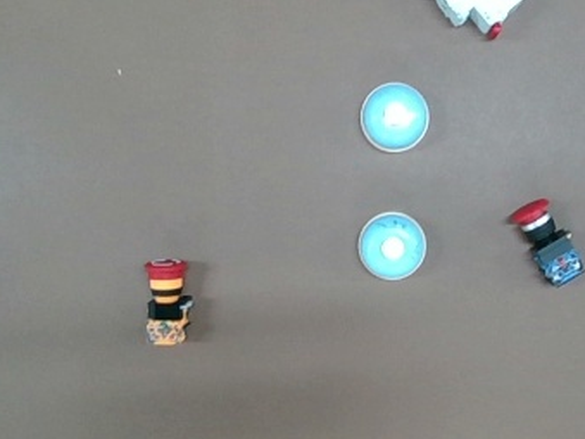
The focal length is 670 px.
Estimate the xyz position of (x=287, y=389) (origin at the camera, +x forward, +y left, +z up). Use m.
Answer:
(0.652, 0.004, -0.166)

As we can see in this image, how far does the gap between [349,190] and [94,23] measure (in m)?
0.288

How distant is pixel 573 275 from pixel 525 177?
0.104 meters

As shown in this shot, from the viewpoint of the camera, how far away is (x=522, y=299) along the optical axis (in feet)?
2.029

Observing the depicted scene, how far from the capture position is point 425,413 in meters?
0.634

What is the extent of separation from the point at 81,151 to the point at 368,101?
0.910 feet

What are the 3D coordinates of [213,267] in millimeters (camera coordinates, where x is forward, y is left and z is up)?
(658, 74, -46)

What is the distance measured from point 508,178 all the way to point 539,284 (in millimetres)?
106

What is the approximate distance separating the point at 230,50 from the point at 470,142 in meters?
0.242

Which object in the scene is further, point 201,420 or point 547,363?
point 201,420

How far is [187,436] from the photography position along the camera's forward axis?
0.666m

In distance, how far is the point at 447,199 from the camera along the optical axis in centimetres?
62.6

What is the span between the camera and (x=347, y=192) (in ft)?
2.097

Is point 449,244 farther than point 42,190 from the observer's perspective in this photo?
No

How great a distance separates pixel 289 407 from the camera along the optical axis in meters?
0.652

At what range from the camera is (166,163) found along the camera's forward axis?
26.03 inches

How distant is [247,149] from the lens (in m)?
0.651

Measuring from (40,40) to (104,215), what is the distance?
0.174 meters

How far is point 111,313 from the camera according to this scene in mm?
672

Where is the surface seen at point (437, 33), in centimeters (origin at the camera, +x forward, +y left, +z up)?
(62.4, -13.7, 17.5)
